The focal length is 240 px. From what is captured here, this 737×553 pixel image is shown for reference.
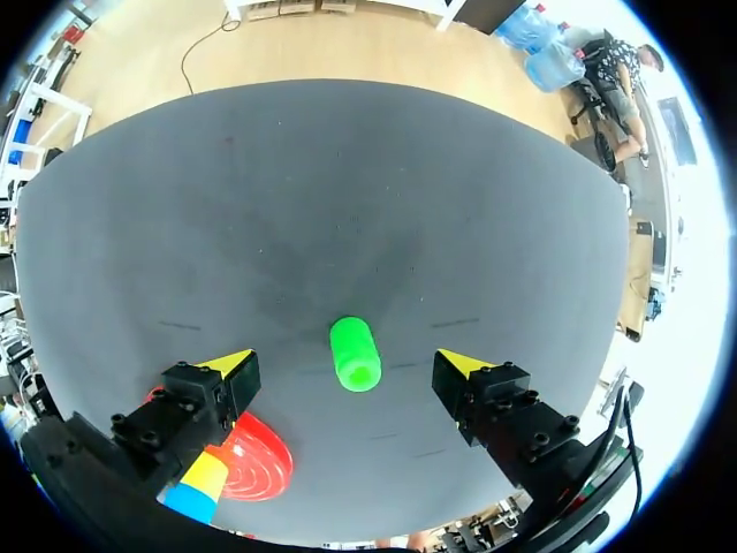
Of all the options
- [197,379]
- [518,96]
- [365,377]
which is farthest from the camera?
[518,96]

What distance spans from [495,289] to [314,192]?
6.28 inches

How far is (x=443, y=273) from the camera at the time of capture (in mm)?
170

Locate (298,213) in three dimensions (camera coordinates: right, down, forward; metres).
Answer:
(-0.036, -0.036, 0.153)

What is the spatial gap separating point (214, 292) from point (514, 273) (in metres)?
0.239

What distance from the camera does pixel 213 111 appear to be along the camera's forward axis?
0.437ft

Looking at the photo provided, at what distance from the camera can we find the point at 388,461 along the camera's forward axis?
19.4 cm

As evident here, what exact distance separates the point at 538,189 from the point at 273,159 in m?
0.228

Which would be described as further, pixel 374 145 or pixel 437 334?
pixel 437 334

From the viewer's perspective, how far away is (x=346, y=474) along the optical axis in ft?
0.628

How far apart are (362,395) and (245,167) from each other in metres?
0.191

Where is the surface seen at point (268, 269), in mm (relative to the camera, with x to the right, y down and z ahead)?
(-57, 0, 156)

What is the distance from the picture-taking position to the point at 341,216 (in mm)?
156

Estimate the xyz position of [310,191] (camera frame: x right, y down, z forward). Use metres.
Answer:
(-0.029, -0.050, 0.152)

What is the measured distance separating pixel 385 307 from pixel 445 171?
0.108m

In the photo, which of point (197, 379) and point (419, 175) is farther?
point (419, 175)

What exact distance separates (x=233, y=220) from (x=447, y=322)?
17.2 cm

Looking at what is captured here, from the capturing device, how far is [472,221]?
16.7 cm

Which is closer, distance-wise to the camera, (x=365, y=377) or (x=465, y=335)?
(x=365, y=377)

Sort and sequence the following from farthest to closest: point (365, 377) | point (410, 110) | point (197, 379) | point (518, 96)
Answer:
point (518, 96), point (410, 110), point (365, 377), point (197, 379)

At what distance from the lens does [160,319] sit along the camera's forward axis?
0.492ft

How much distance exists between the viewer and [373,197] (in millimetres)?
157

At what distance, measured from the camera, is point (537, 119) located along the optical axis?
175 mm
